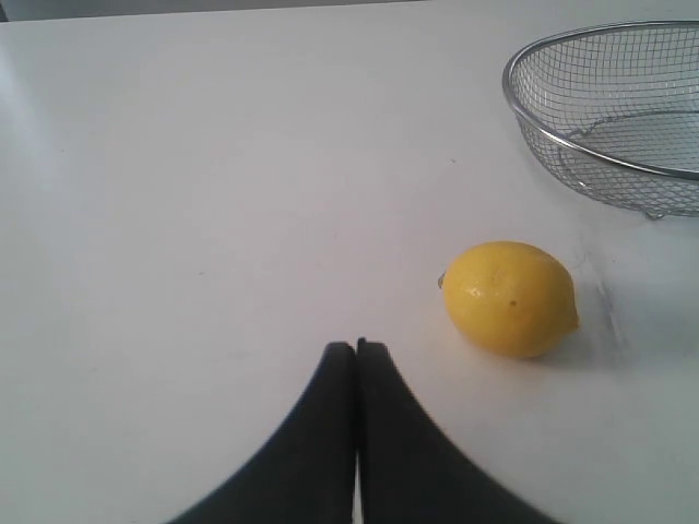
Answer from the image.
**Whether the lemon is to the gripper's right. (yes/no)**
yes

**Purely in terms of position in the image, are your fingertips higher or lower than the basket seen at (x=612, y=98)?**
lower

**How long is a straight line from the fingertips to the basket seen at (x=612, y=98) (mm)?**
412 millimetres

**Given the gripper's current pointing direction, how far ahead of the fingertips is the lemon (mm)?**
111 millimetres

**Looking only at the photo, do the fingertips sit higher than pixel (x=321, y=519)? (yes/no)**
yes

